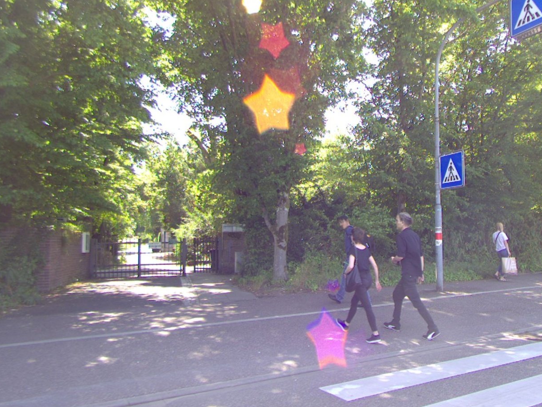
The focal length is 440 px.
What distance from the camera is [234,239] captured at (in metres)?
16.8

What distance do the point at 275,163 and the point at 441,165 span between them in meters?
4.04

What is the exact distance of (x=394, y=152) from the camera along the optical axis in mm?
14491

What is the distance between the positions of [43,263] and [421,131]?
10.4m

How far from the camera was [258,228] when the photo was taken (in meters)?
12.5

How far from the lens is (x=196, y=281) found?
40.5ft

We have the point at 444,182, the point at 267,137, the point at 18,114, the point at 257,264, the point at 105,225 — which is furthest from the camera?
the point at 105,225

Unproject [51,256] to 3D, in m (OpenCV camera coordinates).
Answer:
(-5.32, 1.24, 11.34)

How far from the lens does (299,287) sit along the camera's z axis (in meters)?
10.1

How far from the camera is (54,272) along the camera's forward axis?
38.0 ft

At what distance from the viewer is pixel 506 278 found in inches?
451

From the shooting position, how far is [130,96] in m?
9.07

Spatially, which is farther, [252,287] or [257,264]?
[257,264]

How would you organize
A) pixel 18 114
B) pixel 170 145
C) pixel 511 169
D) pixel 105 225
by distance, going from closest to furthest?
1. pixel 18 114
2. pixel 511 169
3. pixel 105 225
4. pixel 170 145

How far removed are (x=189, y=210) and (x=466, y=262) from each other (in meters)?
20.9

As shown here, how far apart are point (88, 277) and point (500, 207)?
13.6m

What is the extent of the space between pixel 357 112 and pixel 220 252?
30.6 ft

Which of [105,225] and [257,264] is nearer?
[257,264]

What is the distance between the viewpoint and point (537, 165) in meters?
15.4

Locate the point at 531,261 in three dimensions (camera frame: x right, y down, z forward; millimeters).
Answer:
(9039, 1913, 14343)

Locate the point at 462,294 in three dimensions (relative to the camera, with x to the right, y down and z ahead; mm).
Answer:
(4103, 1877, 9008)

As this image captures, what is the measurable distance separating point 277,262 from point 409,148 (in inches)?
201

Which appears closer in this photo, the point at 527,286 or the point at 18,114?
the point at 18,114
